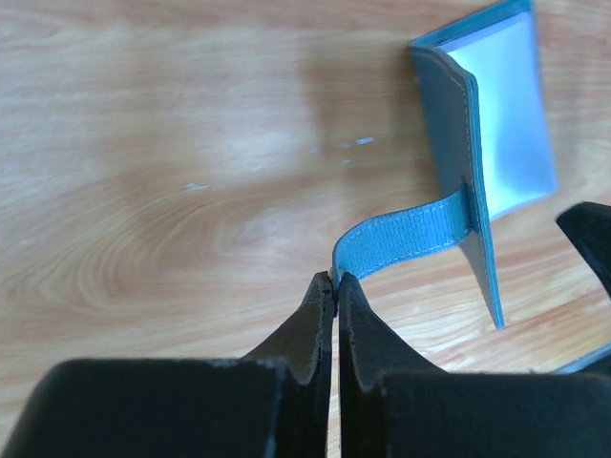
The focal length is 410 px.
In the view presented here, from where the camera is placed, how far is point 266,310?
201 millimetres

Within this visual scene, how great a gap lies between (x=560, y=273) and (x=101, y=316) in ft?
0.994

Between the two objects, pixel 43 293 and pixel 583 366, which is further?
pixel 583 366

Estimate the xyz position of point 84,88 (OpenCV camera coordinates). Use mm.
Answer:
(-73, -47, 144)

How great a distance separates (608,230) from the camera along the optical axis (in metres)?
0.140

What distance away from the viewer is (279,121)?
0.174 meters

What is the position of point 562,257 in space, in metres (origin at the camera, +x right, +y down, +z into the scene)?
(0.192, 0.021, 0.291)

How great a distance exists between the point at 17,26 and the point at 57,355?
0.385ft

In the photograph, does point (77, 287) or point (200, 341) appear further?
point (200, 341)

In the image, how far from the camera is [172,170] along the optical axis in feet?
0.536

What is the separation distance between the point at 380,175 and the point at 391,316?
8.6 centimetres

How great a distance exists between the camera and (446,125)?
177mm

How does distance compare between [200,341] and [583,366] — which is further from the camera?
[583,366]

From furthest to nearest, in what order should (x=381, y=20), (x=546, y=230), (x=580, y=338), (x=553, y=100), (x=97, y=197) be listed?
(x=580, y=338)
(x=546, y=230)
(x=553, y=100)
(x=381, y=20)
(x=97, y=197)

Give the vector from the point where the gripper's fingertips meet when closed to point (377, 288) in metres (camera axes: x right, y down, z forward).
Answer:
(0.029, 0.014, 0.077)

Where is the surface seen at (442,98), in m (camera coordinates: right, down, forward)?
(0.058, -0.055, 0.171)

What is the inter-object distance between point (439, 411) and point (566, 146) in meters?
0.283

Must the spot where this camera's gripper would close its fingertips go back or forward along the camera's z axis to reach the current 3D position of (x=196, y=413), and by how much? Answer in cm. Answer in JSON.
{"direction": "back", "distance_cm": 11.8}

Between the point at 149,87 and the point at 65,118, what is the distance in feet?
0.096

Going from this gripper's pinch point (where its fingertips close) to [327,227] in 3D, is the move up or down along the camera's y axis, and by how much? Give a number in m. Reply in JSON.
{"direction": "up", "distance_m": 0.020}

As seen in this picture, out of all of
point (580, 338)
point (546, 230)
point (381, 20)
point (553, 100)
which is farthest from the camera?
point (580, 338)

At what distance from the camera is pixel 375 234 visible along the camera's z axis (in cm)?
14.6

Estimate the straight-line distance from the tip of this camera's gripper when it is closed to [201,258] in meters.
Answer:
0.063

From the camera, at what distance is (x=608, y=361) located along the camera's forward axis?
1.209 feet

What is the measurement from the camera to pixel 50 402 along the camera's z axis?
0.032 m

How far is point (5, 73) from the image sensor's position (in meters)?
0.135

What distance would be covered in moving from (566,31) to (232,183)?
20.8 centimetres
